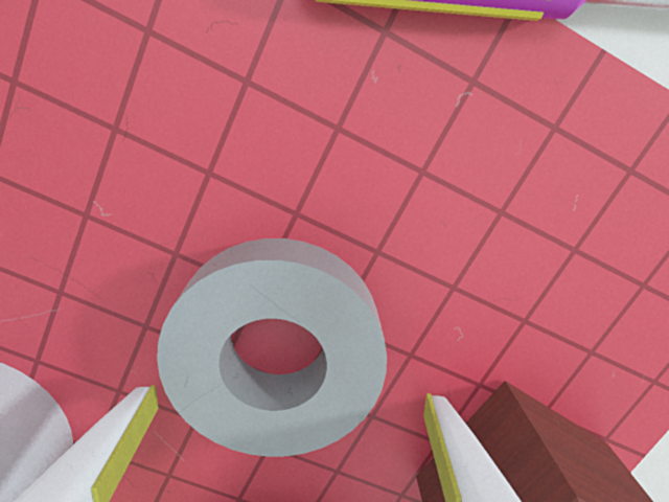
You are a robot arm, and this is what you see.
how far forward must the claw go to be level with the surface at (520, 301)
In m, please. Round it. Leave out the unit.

0.02

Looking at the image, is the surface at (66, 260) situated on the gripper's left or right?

left

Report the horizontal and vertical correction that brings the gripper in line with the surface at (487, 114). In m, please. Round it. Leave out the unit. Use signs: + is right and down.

+0.06, -0.08

